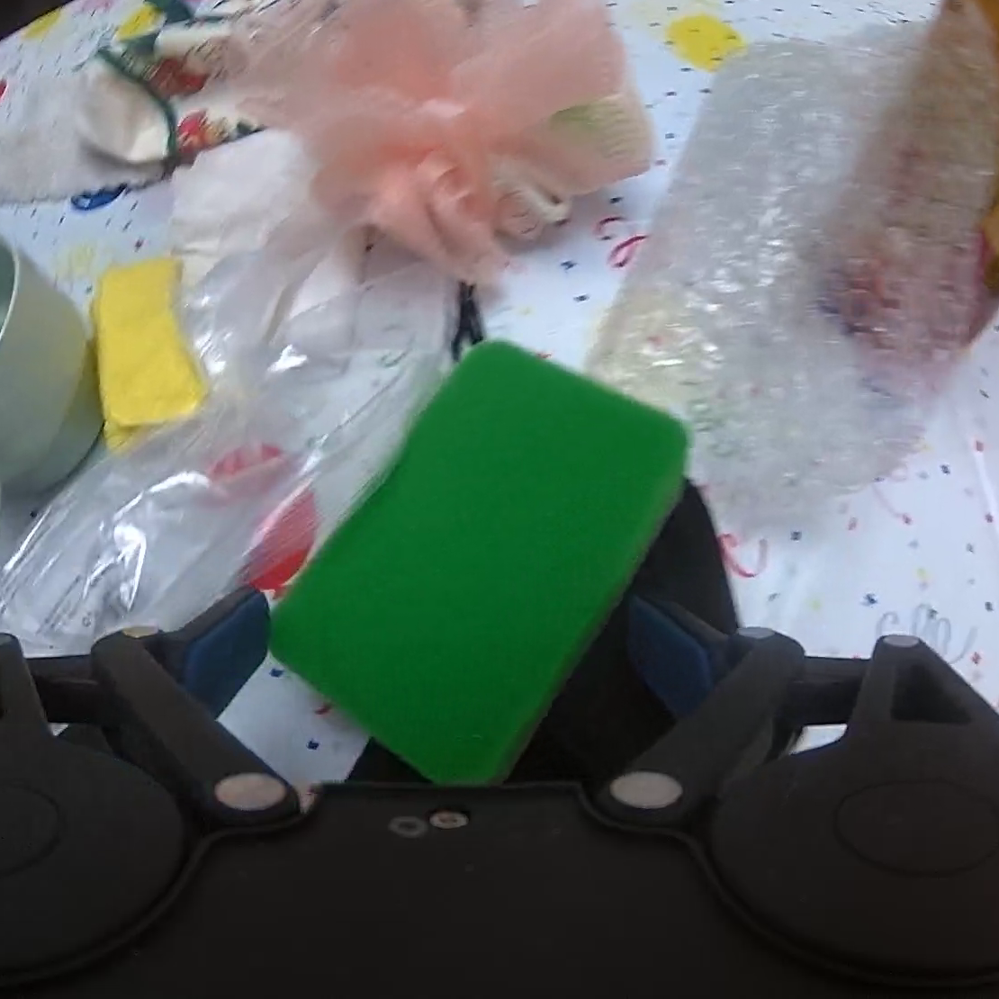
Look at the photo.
I'm curious how wide the green sponge @ (447, 610) is. [millimeters] Tell me briefly.
Around 61 mm across.
How long is the green sponge @ (447, 610) physically? [millimeters] Tell me briefly.
around 97 mm
the depth at the green sponge @ (447, 610)? [millimeters] Tell me briefly.
Maybe 151 mm.
Estimate the camera's range to the yellow sponge @ (152, 383). [millimeters] Answer in a sentence.
It's 224 mm away.
what is distance between the green sponge @ (447, 610) and the yellow sponge @ (152, 383)
[millimeters] Answer in a sentence.
My estimate is 142 mm.
